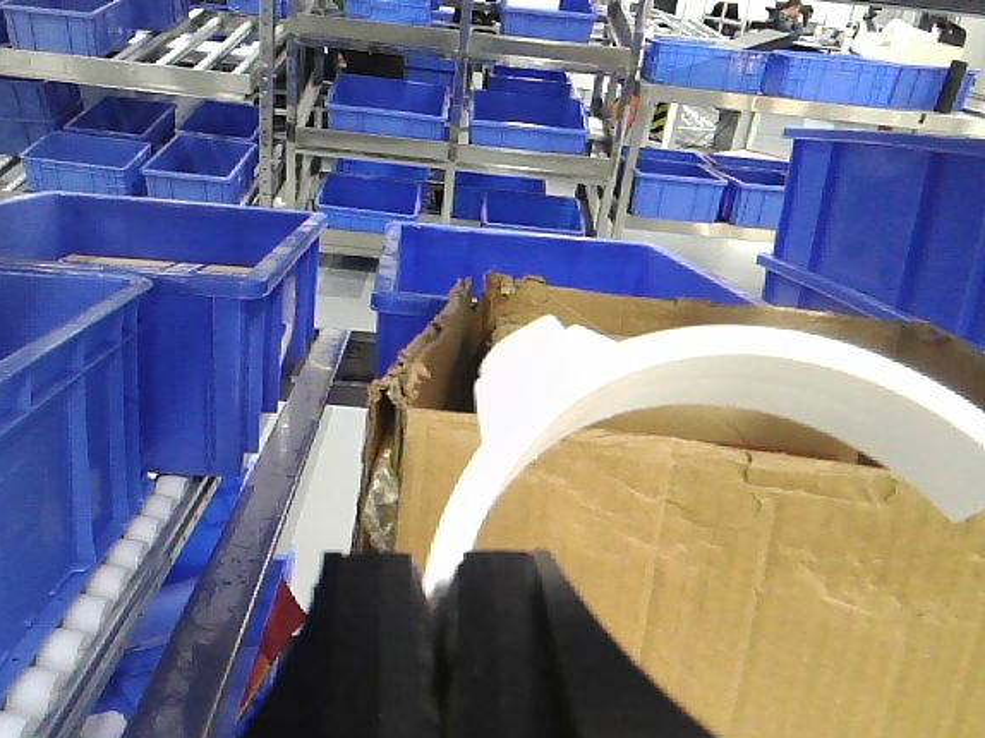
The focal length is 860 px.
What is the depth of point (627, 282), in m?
1.094
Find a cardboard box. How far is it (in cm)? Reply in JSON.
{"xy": [797, 596], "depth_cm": 32.8}
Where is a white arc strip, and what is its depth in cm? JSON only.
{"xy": [551, 378], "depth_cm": 15.3}
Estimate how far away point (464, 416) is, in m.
0.323
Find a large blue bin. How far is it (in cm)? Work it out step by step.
Pixel: (884, 206)
Endpoints: (878, 301), (891, 132)
Size in pixels = sqrt((891 - 878)**2 + (301 - 132)**2) = 169 px
True size ~ 16.5 cm
Depth = focal length * true size / size in pixels = 860 * 16.5 / 169 = 84.0 cm
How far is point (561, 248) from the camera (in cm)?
106.7
